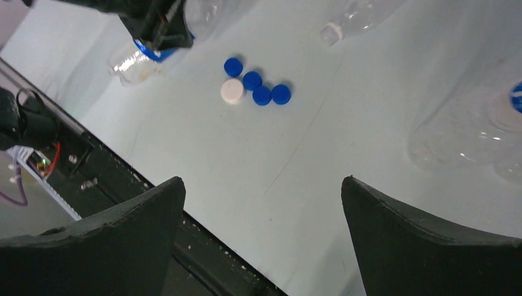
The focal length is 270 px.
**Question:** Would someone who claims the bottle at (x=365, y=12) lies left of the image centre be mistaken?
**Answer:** Yes.

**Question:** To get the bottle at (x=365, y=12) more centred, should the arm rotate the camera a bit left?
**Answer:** No.

